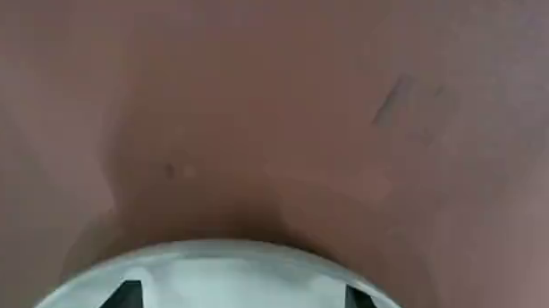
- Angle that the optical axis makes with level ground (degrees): 63
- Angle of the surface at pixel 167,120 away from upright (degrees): 90
